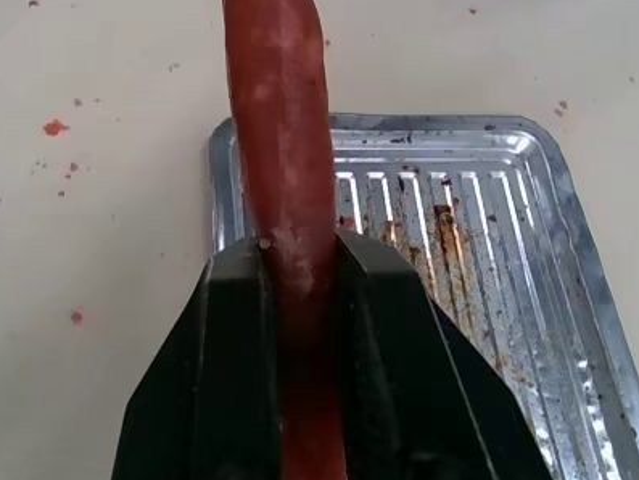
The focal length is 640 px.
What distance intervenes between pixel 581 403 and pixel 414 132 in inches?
4.29

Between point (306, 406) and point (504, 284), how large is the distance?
0.519 feet

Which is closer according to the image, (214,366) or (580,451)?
(214,366)

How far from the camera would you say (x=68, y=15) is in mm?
237

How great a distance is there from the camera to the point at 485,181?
0.245 m

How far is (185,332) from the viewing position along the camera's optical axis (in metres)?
0.074

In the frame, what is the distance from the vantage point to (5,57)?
224 mm

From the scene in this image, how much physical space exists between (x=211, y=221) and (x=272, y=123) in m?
0.137

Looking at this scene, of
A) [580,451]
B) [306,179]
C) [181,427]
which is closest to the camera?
[181,427]

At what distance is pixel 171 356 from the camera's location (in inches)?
2.78

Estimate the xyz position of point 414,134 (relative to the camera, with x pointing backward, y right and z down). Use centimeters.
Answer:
(-24.1, 3.5, -4.0)

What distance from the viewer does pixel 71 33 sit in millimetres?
234

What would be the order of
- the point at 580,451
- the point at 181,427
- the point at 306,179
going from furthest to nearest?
the point at 580,451
the point at 306,179
the point at 181,427

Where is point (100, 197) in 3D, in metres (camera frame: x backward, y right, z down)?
(-0.212, -0.075, -0.015)

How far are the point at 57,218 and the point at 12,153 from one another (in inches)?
1.17

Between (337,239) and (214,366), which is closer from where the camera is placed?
(214,366)

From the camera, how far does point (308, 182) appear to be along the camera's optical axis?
88 mm

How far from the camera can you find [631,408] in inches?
8.72

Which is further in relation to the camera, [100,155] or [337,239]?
[100,155]

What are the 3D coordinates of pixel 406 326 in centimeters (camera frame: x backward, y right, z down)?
(-7.1, 0.9, 0.9)

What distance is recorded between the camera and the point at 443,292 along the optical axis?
22.6 cm

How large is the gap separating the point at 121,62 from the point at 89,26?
0.069ft
